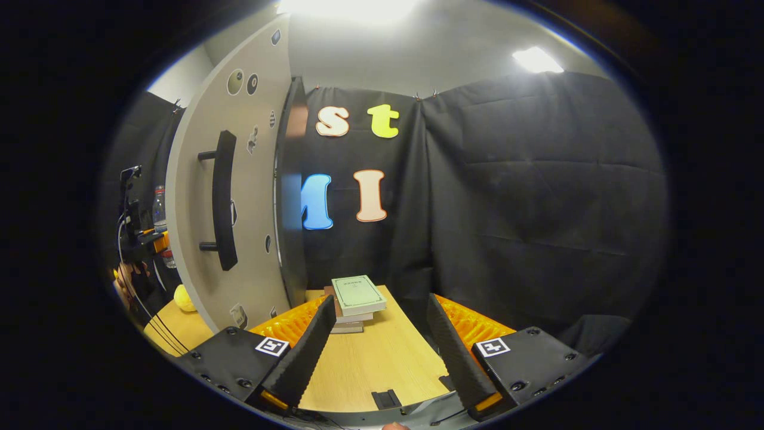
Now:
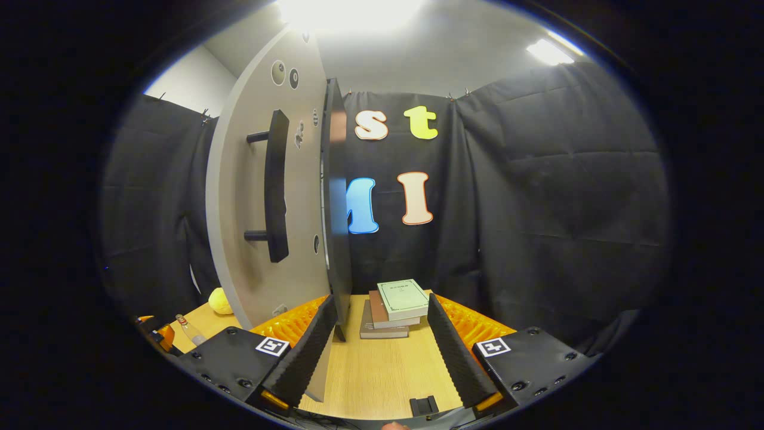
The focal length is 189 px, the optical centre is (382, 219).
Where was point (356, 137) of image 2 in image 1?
[316, 133]
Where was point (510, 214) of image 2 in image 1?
[462, 215]
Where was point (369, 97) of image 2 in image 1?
[335, 92]
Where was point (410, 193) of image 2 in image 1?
[366, 191]
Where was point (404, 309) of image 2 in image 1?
[358, 304]
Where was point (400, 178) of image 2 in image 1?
[356, 175]
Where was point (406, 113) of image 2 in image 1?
[369, 111]
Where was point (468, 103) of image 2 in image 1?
[433, 104]
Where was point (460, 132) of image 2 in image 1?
[421, 133]
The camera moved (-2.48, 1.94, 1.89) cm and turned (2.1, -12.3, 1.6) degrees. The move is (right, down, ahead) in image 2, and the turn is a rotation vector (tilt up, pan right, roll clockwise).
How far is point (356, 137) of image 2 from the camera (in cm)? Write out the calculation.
In image 1: (316, 133)
Lens distortion: too large to triangulate
Estimated depth ≈ 86.8 cm
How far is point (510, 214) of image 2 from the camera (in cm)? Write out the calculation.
In image 1: (462, 215)
Lens distortion: too large to triangulate
Estimated depth ≈ 67.3 cm
